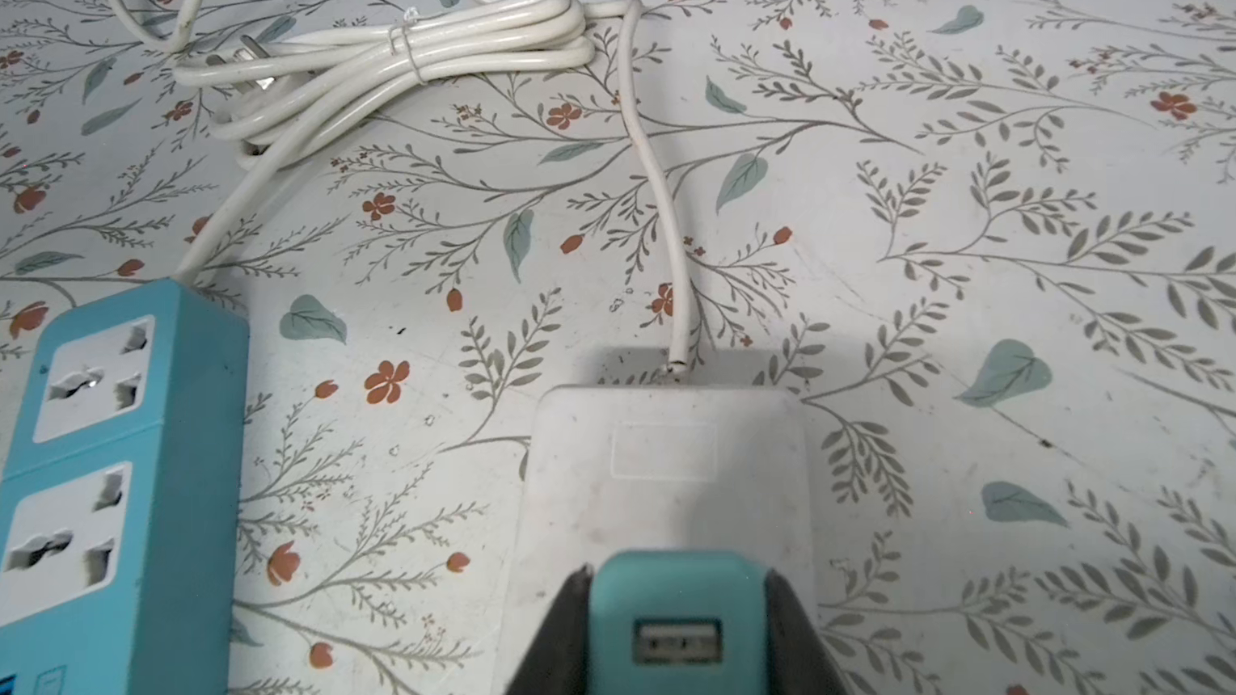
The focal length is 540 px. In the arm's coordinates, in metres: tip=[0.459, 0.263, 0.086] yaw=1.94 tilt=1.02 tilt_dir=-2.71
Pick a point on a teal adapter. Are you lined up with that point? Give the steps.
Teal adapter: at (90, 659)
Spot straight below the gripper: (673, 605)
Gap right in the picture ≈ -0.154 m
Gap up in the picture ≈ -0.007 m
Picture right, in the arm's axes = (cos(yaw), sin(yaw)) = (cos(1.94), sin(1.94)) = (-0.361, 0.933)
Picture up, in the arm's axes = (-sin(yaw), cos(yaw)) = (-0.933, -0.361)
Move = gap right × picture right + gap up × picture up = -0.154 × (-0.361, 0.933) + (-0.007) × (-0.933, -0.361) = (0.062, -0.141) m
New position = tip + move = (0.459, 0.263) + (0.062, -0.141) = (0.521, 0.122) m
Length of the move = √(0.062² + (-0.141)²) = 0.154 m
Lined up (within 0.02 m)? 0.154 ≥ 0.02, so no
